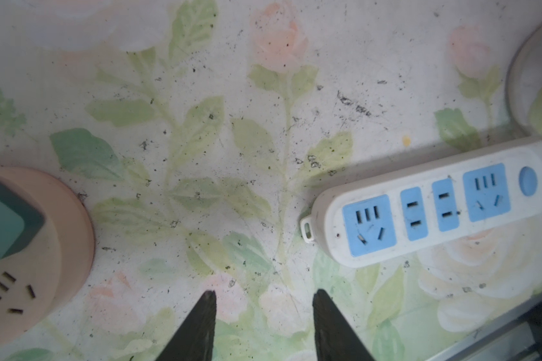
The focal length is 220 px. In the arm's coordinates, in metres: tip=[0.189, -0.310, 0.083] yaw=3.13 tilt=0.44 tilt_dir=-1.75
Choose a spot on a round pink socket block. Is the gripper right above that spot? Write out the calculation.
Round pink socket block: at (30, 261)
Going straight down, the gripper lands at: (259, 247)
Error right in the picture ≈ -0.135 m
Error up in the picture ≈ 0.006 m, ignoring height (the point only appears below the landing spot because of the viewpoint)
Picture right, in the arm's axes = (cos(yaw), sin(yaw)) = (cos(3.13), sin(3.13)) = (-1.000, 0.012)
Picture up, in the arm's axes = (-sin(yaw), cos(yaw)) = (-0.012, -1.000)
Move = error right × picture right + error up × picture up = -0.135 × (-1.000, 0.012) + 0.006 × (-0.012, -1.000) = (0.135, -0.008) m
Goal = tip + move = (0.189, -0.310) + (0.135, -0.008) = (0.324, -0.318) m
Length of the move = √(0.135² + (-0.008)²) = 0.135 m
Lined up (within 0.02 m)? 0.135 ≥ 0.02, so no
